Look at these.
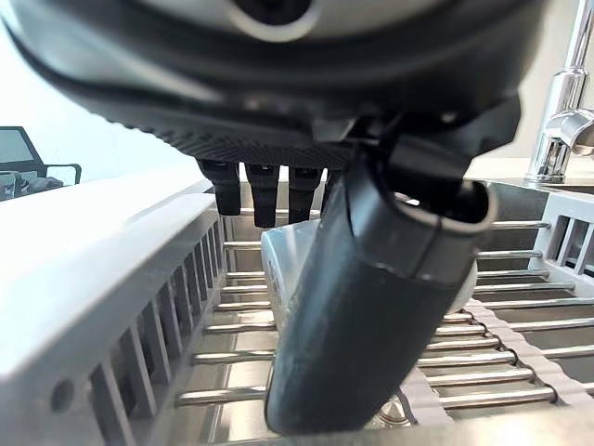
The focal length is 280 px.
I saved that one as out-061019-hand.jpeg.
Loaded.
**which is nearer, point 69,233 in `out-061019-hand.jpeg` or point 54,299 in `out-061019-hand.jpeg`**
Point 54,299 in `out-061019-hand.jpeg`

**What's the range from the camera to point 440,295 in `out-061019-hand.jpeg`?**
5.7 cm

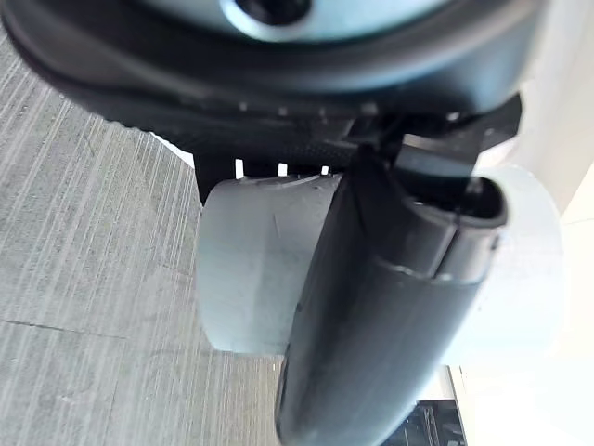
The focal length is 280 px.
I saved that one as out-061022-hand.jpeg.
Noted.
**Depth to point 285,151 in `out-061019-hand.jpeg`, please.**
7.9 cm

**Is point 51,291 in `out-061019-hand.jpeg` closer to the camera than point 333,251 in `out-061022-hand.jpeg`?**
Nope

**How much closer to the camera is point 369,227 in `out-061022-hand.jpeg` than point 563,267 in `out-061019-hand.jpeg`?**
22.9 cm

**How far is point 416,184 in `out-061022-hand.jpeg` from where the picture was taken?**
5.5 cm

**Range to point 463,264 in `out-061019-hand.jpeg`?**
5.6 cm

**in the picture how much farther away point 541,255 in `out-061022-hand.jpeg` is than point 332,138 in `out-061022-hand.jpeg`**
2.6 cm

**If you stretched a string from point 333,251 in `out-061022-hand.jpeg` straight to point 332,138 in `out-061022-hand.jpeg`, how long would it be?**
2.4 cm

